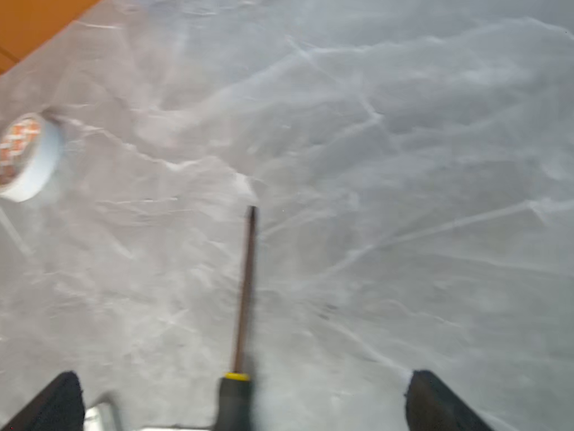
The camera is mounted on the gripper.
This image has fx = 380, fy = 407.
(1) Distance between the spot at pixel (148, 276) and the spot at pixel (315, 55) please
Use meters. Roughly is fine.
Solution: About 0.20 meters.
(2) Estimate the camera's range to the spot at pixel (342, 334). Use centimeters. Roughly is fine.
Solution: About 22 centimeters from the camera.
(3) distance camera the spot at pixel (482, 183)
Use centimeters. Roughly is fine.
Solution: Its depth is about 21 centimeters.
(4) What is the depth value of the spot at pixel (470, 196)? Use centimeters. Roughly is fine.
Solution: It's about 21 centimeters away.
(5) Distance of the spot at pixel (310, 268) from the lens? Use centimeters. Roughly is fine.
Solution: Its depth is about 24 centimeters.
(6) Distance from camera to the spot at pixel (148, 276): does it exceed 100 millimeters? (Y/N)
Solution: Y.
